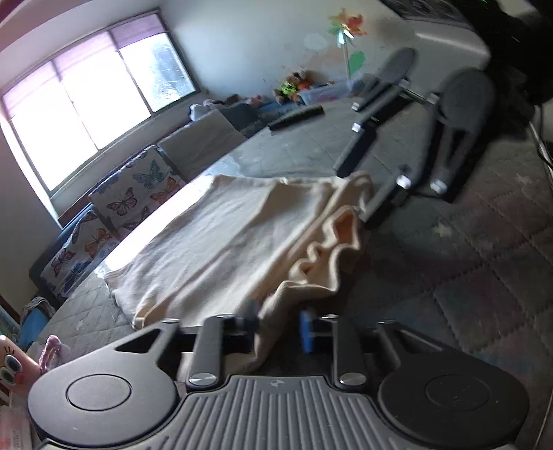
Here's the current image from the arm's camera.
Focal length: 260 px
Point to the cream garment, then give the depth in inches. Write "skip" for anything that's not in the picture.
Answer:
(238, 239), 10.6 inches
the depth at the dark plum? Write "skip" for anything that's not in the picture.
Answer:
skip
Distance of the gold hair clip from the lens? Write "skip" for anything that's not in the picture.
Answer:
skip
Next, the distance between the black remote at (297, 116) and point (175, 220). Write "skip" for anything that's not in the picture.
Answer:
approximately 17.9 inches
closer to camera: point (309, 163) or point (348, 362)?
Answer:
point (348, 362)
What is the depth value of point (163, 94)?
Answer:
approximately 92.4 inches
